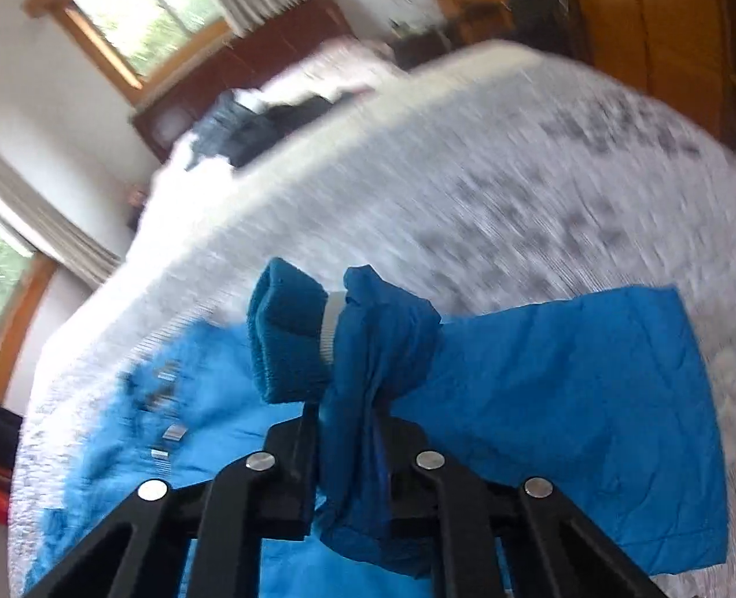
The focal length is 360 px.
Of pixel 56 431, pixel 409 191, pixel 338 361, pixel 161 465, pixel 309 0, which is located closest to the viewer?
pixel 338 361

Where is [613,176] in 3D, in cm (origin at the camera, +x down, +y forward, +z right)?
(-11.1, 25.3, 22.5)

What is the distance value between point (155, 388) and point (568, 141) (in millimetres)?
521

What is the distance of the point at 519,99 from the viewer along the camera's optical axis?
37.6 cm

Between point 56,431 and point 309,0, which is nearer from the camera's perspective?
point 56,431

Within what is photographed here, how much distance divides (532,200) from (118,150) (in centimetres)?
336.8

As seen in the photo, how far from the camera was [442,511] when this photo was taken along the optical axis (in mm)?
60

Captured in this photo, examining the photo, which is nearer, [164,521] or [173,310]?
[164,521]

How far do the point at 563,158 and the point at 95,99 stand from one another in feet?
10.934

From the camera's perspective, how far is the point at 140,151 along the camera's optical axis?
246.7cm

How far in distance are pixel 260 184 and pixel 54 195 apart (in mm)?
2480

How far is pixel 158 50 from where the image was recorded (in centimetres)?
195.8

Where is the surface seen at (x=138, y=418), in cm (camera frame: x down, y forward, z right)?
(13.4, 32.1, -25.4)

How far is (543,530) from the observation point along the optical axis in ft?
0.174

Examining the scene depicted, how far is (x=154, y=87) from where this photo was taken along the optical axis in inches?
84.59

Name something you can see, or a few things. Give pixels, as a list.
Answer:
- bunched sleeve [545, 400]

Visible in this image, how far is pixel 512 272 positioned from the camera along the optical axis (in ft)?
0.825

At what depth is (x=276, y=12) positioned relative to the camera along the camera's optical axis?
190.3 cm
